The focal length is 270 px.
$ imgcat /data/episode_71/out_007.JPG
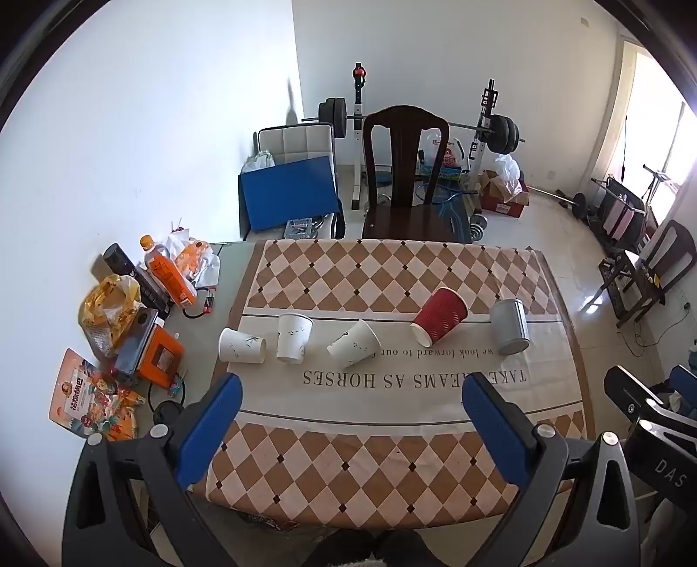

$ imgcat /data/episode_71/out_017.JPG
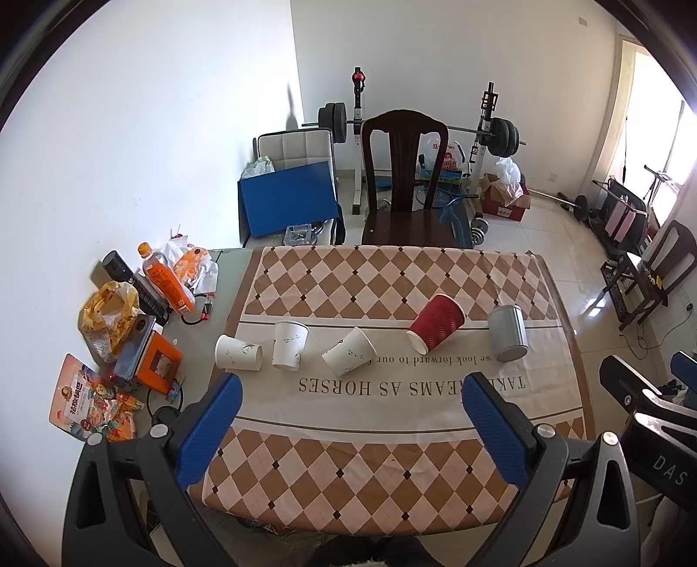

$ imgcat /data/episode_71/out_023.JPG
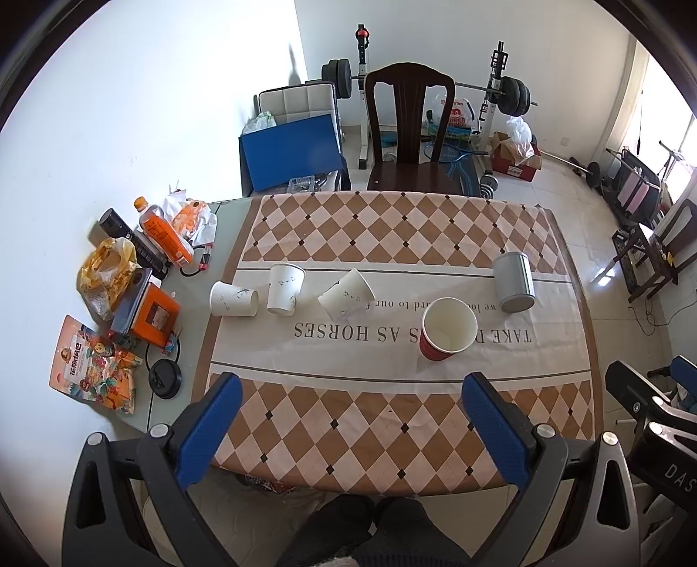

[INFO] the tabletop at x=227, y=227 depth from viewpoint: 686 millimeters
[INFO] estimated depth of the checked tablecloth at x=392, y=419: 430 millimeters
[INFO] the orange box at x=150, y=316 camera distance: 474 millimeters
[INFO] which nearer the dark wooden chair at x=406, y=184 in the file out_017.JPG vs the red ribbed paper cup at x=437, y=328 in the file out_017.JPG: The red ribbed paper cup
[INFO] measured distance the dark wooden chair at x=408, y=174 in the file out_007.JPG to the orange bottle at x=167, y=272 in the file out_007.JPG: 1178 millimeters
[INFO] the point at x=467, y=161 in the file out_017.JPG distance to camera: 2008 millimeters
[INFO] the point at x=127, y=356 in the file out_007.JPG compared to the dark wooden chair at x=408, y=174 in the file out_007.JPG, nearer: The point at x=127, y=356 in the file out_007.JPG
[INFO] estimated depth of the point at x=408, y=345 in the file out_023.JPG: 492 millimeters
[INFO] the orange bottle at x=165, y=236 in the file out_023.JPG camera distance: 529 millimeters
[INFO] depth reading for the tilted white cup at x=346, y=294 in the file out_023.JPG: 484 millimeters
